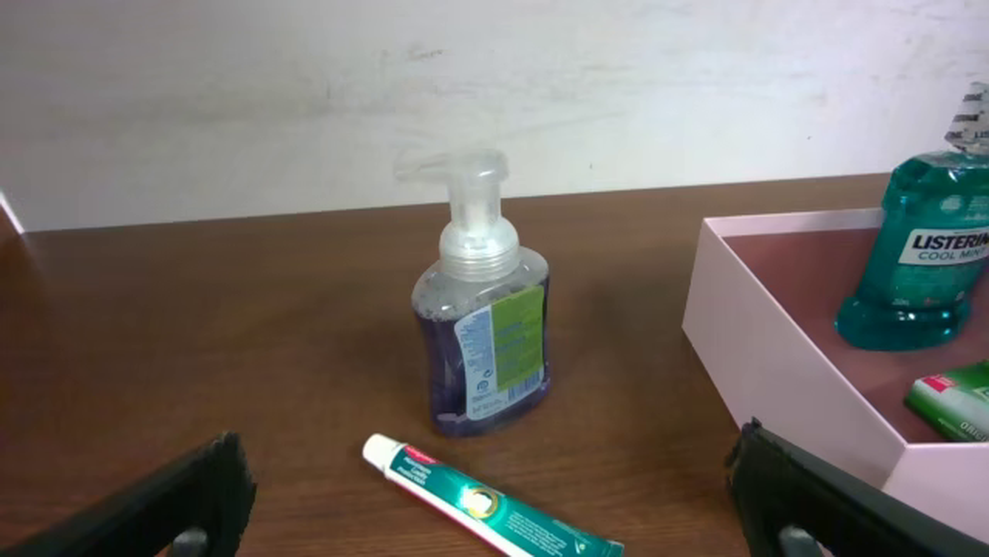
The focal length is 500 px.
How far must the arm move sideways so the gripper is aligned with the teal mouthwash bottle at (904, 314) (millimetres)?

Right: 271 mm.

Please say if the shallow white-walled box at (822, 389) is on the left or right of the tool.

Right.

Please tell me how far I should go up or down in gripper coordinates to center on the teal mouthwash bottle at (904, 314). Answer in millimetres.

Down: 94 mm.

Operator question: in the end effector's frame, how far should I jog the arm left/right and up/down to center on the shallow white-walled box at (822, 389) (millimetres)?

Right: 143 mm; down: 66 mm.

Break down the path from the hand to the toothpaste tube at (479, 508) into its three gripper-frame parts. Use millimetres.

Left: 8 mm; down: 139 mm; forward: 102 mm.

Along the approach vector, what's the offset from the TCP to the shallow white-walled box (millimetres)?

103 mm.

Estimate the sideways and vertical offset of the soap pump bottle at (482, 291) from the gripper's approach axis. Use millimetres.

Left: 6 mm; down: 46 mm.

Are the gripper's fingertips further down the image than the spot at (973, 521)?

No.

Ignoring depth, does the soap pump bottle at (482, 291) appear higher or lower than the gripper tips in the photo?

Higher.

